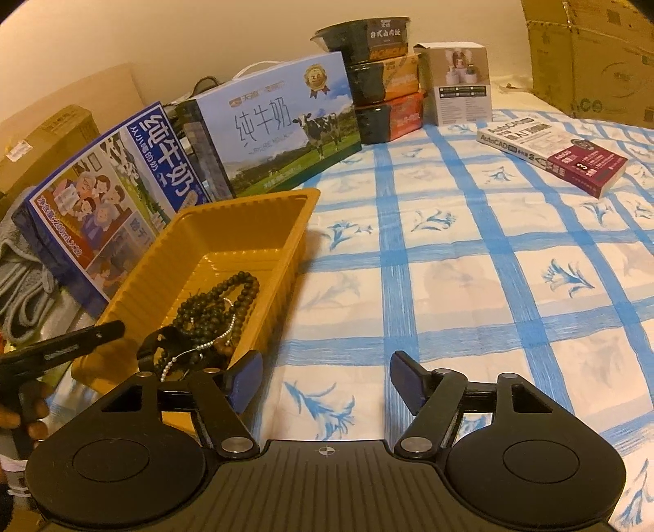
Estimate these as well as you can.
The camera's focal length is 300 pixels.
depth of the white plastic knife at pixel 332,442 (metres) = No white plastic knife in view
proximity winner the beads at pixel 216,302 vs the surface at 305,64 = beads at pixel 216,302
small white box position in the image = 462,82
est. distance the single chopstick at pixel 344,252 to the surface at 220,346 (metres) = Not in frame
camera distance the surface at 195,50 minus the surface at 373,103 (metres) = 0.42
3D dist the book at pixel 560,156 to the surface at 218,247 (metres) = 0.56
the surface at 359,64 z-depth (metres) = 0.45
